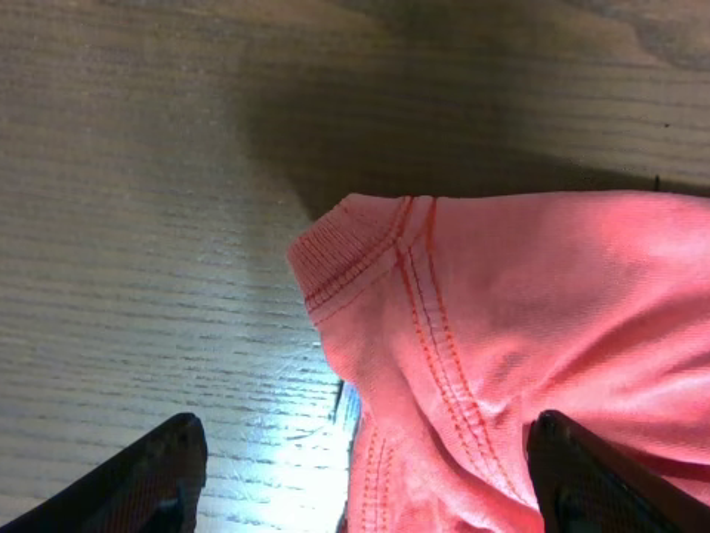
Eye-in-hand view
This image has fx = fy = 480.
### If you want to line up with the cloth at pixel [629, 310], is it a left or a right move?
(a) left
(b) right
(b)

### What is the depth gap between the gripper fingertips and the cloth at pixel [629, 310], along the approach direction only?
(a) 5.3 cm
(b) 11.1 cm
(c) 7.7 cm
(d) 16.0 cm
(a)

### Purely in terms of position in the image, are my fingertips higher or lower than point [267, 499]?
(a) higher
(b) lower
(a)

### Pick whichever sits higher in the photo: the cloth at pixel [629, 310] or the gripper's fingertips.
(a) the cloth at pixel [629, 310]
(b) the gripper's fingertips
(a)

